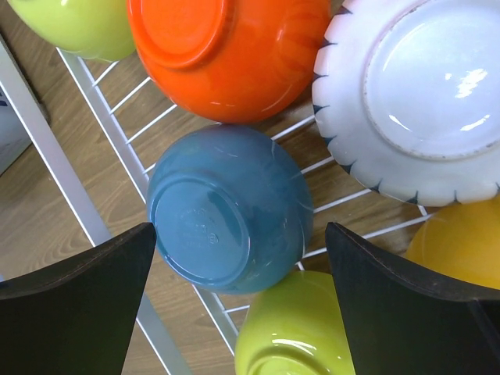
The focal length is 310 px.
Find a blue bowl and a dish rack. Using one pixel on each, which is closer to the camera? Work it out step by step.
Blue bowl: at (230, 201), depth ≈ 16.3 cm
Dish rack: at (387, 222), depth ≈ 22.0 cm
Comparison: 16.3 < 22.0
Closer to the camera: blue bowl
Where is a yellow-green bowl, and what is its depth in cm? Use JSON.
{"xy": [292, 333], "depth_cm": 17.0}
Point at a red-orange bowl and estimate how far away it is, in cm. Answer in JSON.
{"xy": [231, 60], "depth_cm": 13.7}
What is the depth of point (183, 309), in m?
0.337
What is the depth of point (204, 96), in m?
0.155
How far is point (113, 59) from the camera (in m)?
0.218
